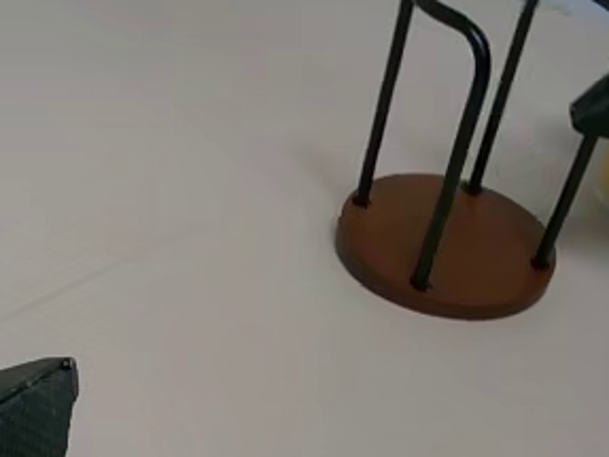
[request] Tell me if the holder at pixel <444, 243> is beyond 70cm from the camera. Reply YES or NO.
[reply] NO.
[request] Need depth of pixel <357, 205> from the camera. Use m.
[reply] ~0.404m.
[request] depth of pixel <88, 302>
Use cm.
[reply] ~32.9cm.
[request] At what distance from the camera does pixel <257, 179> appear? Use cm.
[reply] ~43.0cm.
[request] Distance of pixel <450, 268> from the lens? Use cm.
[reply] ~36.6cm.
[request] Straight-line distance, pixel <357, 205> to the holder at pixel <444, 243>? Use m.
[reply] ~0.047m.
